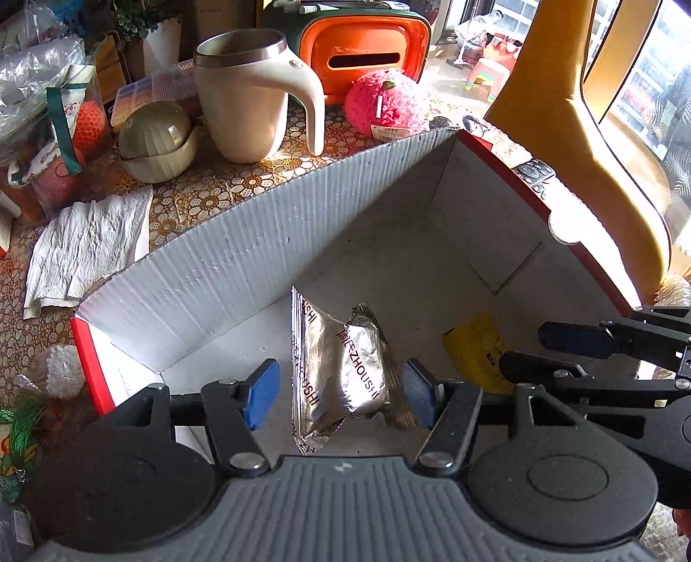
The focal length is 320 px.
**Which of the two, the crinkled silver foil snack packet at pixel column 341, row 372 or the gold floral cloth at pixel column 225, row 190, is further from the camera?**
gold floral cloth

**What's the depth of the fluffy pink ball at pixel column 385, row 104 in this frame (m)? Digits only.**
0.302

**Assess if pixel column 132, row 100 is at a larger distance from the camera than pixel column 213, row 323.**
yes

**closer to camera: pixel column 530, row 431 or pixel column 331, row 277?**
pixel column 530, row 431

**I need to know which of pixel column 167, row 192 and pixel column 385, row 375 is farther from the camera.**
pixel column 167, row 192

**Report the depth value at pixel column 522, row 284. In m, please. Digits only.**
0.231

